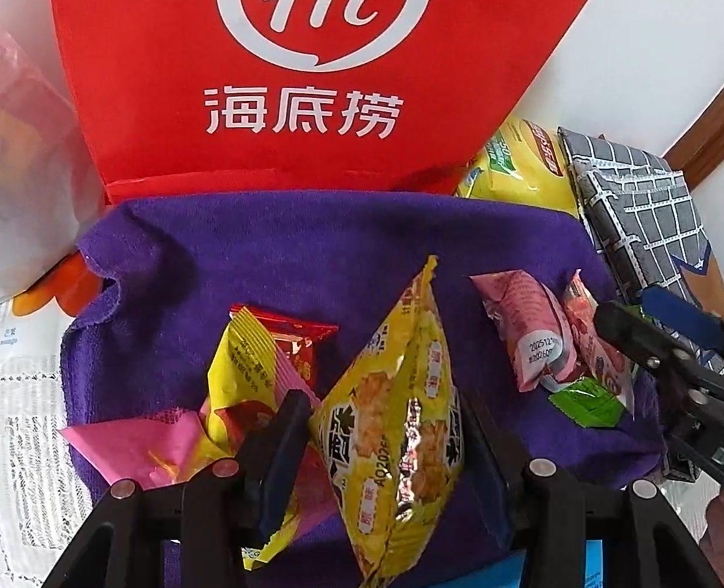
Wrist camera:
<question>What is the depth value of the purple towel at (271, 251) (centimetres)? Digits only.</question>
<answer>20.7</answer>
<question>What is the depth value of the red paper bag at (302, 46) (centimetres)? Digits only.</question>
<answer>12.4</answer>
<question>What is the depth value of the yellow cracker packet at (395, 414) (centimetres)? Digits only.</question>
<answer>7.2</answer>
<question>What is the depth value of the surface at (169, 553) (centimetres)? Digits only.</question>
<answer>10.6</answer>
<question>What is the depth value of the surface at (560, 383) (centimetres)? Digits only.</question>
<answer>17.5</answer>
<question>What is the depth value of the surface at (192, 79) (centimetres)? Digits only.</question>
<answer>12.4</answer>
